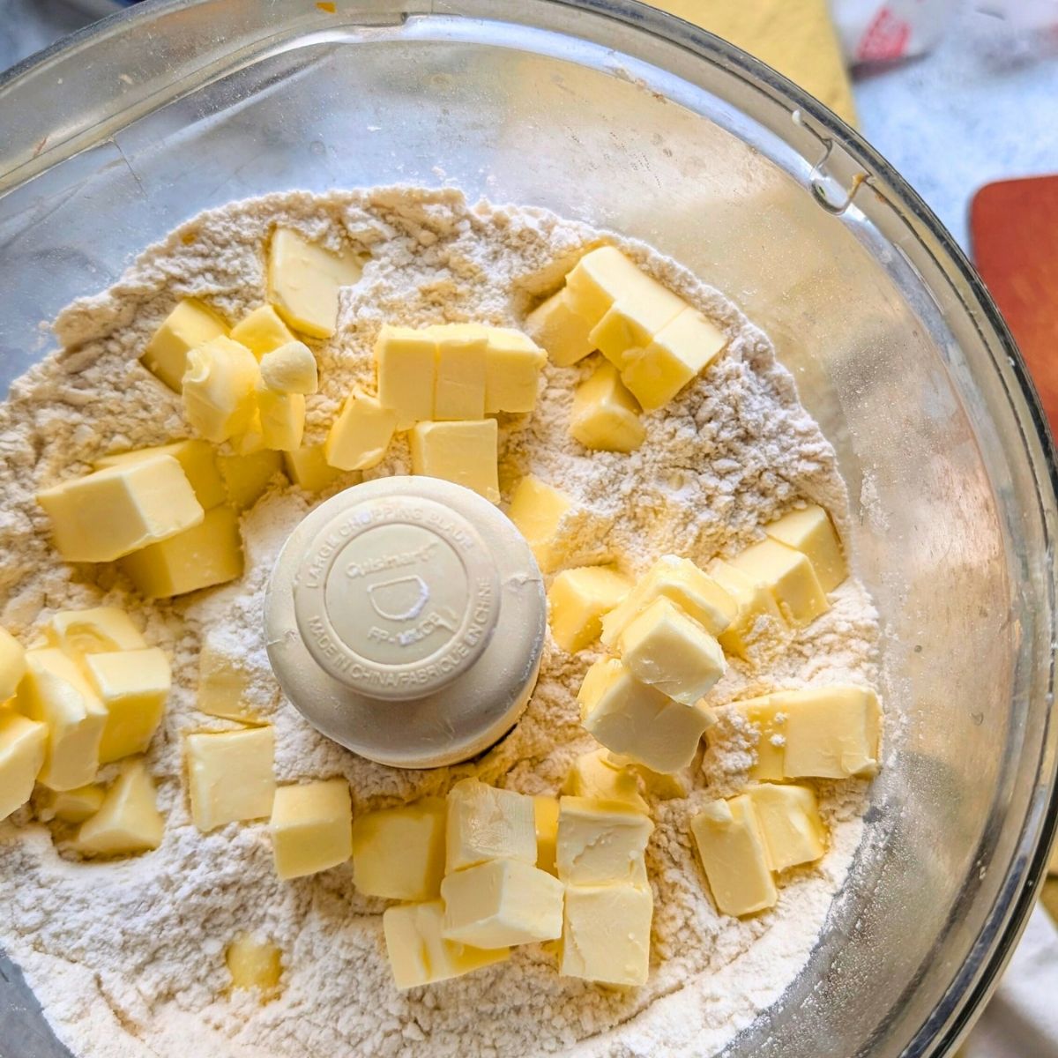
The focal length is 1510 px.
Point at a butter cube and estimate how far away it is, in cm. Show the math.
Position in the image: (120, 508)
Edges: (52, 527), (194, 491)
Apparent size = √((194 − 52)² + (527 − 491)²) = 146 px
Physical size ≈ 2.4 cm
Depth = focal length × physical size ÷ apparent size = 1510 × 2.4 ÷ 146 = 24.8 cm
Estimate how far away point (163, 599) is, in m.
0.262
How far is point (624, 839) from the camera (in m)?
0.241
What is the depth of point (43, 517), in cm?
25.4
